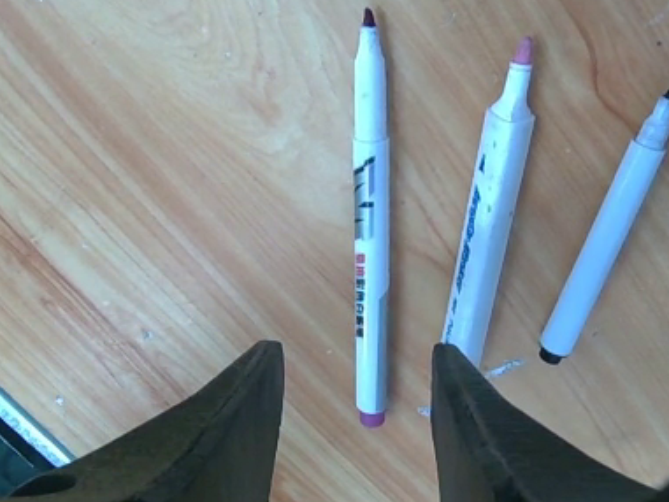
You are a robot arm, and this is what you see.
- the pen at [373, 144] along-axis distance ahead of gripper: 0.063 m.
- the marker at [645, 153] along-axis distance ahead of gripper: 0.052 m.
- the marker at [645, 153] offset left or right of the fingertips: Right 0.072 m.
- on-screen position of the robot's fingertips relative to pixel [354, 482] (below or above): Above.
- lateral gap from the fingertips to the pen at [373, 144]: Right 0.003 m.
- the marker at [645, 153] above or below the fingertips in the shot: Above.
